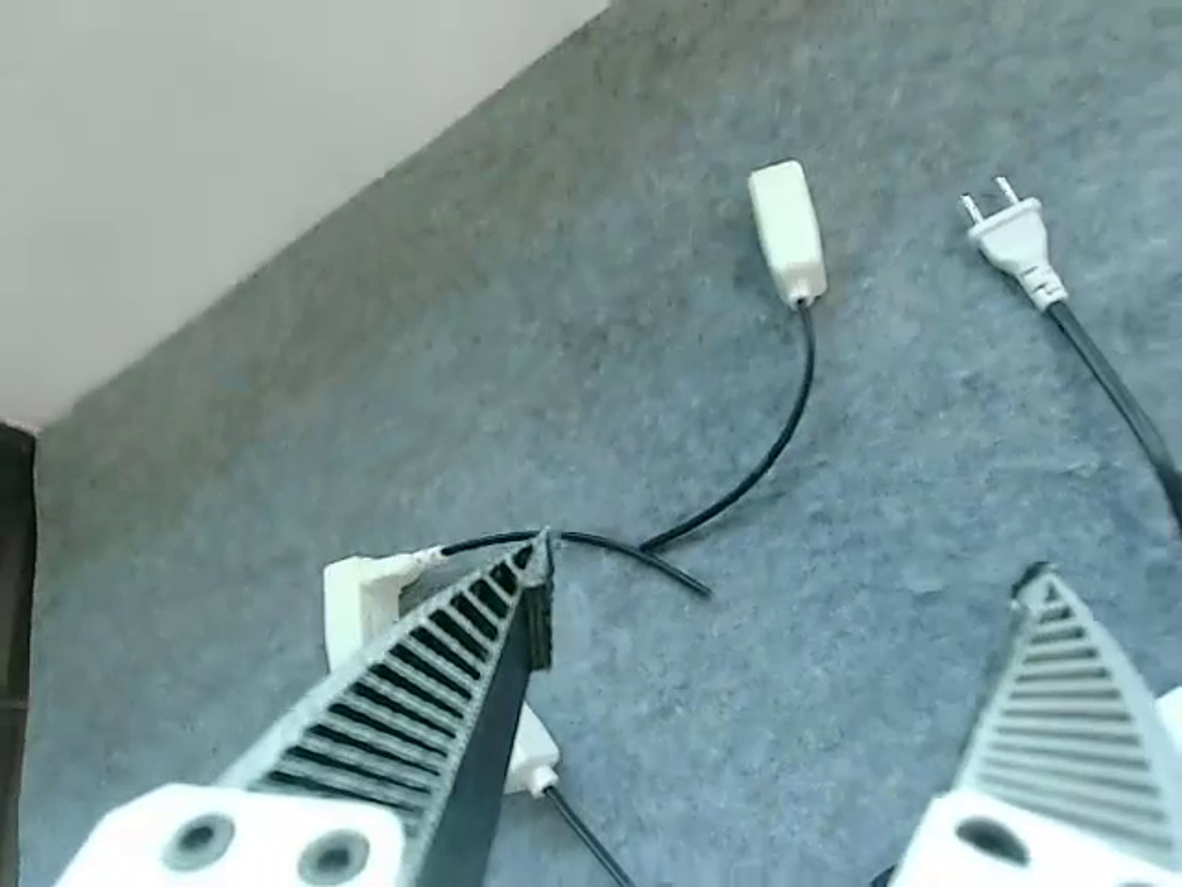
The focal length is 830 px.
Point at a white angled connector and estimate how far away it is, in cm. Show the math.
Location: (785, 217)
Edge pixels: (762, 242), (818, 228)
Size in the image = sqrt((818 - 762)**2 + (242 - 228)**2) = 58 px
Actual size ~ 2.1 cm
Distance from the camera = focal length * actual size / size in the image = 830 * 2.1 / 58 = 30.1 cm
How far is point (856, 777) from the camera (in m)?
0.26
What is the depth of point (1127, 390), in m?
0.26
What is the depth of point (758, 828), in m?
0.27
